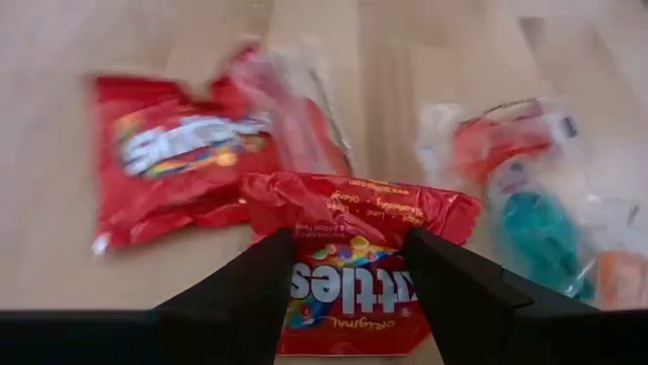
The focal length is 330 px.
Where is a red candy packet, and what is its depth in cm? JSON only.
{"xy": [180, 145], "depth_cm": 12.1}
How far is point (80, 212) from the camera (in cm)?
12.3
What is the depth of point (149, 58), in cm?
16.3
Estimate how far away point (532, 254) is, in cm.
11.3
